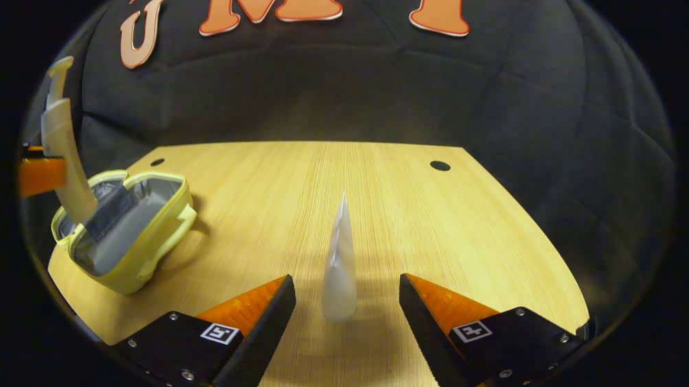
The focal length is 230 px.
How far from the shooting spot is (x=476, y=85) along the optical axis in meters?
0.467

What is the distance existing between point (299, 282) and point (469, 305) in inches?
8.42

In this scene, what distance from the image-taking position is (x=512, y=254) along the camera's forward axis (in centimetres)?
27.4

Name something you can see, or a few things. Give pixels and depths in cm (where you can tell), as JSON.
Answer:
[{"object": "bare wooden desk", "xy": [382, 204], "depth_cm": 39.5}, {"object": "standing white squeeze tube", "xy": [340, 267]}]

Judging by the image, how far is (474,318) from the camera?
79 millimetres

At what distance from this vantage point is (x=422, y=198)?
0.409 meters

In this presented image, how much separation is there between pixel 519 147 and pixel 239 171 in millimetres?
830

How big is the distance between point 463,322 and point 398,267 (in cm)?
20.4

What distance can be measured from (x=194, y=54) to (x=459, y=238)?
76.7cm

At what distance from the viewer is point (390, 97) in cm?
51.5

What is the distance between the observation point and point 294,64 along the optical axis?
440 millimetres

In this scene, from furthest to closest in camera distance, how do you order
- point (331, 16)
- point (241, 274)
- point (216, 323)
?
1. point (331, 16)
2. point (241, 274)
3. point (216, 323)

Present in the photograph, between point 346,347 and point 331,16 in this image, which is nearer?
point 346,347

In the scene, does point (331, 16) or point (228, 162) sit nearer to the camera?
point (331, 16)

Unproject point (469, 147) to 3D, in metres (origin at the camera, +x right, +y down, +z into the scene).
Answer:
(0.405, -0.164, 0.624)

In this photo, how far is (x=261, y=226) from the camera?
1.126 ft

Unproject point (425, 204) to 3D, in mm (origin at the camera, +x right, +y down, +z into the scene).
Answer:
(150, 24, 394)

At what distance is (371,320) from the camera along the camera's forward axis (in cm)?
21.3
